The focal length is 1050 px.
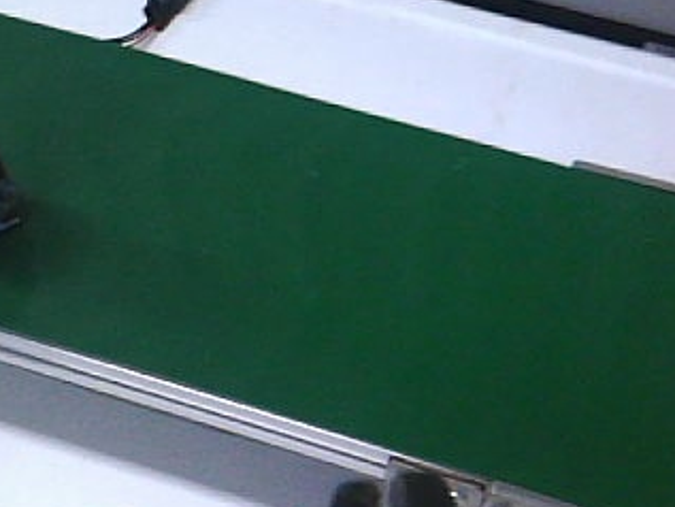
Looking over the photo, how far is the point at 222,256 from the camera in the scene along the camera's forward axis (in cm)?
39.2

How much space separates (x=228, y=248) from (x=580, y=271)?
0.13 meters

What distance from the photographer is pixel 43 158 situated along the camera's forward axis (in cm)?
42.1

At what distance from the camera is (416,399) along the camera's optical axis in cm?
35.7

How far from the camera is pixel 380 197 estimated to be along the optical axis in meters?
0.41

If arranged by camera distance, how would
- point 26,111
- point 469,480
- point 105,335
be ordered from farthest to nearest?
point 26,111 → point 105,335 → point 469,480

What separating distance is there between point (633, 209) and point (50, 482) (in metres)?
0.25

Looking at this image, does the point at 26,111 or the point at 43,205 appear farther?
the point at 26,111

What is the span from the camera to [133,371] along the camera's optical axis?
1.181 feet

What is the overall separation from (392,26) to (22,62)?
0.21 meters

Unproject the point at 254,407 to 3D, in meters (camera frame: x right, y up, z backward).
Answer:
(-0.028, -0.052, -0.353)

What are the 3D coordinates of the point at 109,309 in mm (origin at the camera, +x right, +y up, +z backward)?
(-80, -20, -375)

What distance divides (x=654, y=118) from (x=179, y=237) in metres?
0.27

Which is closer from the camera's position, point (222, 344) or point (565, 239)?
point (222, 344)

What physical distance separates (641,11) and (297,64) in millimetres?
190

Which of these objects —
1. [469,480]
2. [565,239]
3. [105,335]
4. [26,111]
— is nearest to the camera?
[469,480]

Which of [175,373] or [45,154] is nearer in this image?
[175,373]

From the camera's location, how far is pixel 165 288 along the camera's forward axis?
1.253ft

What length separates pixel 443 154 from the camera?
429mm

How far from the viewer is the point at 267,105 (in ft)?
1.45

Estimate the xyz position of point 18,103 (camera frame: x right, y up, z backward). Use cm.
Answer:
(-13.1, 6.1, -44.0)

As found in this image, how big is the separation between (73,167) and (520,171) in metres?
0.18

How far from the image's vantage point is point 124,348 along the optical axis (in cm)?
36.5
